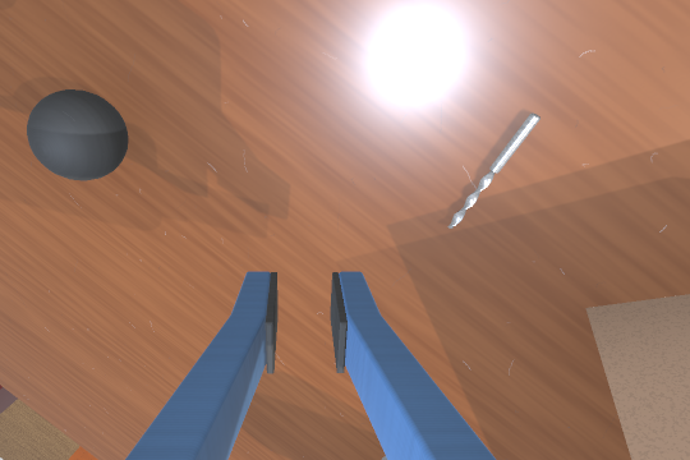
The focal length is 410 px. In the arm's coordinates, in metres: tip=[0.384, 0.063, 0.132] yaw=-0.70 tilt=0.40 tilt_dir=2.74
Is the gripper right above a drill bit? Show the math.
Drill bit: pixel (497, 165)
Spot straight below the gripper: (341, 232)
Error right in the picture ≈ 0.055 m
Error up in the picture ≈ 0.042 m
Picture right, in the arm's axes = (cos(yaw), sin(yaw)) = (cos(-0.70), sin(-0.70)) = (0.765, -0.644)
Picture up, in the arm's axes = (-sin(yaw), cos(yaw)) = (0.644, 0.765)
Move = error right × picture right + error up × picture up = 0.055 × (0.765, -0.644) + 0.042 × (0.644, 0.765) = (0.069, -0.003) m
Target = tip + move = (0.384, 0.063) + (0.069, -0.003) = (0.453, 0.060) m
Distance to move = √(0.069² + (-0.003)²) = 0.069 m
Lined up (within 0.02 m)? 0.069 ≥ 0.02, so no
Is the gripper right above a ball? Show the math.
Ball: pixel (77, 134)
Spot straight below the gripper: (341, 232)
Error right in the picture ≈ -0.104 m
Error up in the picture ≈ 0.041 m
Picture right, in the arm's axes = (cos(yaw), sin(yaw)) = (cos(-0.70), sin(-0.70)) = (0.765, -0.644)
Picture up, in the arm's axes = (-sin(yaw), cos(yaw)) = (0.644, 0.765)
Move = error right × picture right + error up × picture up = -0.104 × (0.765, -0.644) + 0.041 × (0.644, 0.765) = (-0.053, 0.098) m
Target = tip + move = (0.384, 0.063) + (-0.053, 0.098) = (0.331, 0.161) m
Distance to move = √((-0.053)² + 0.098²) = 0.111 m
Lined up (within 0.02 m)? 0.111 ≥ 0.02, so no
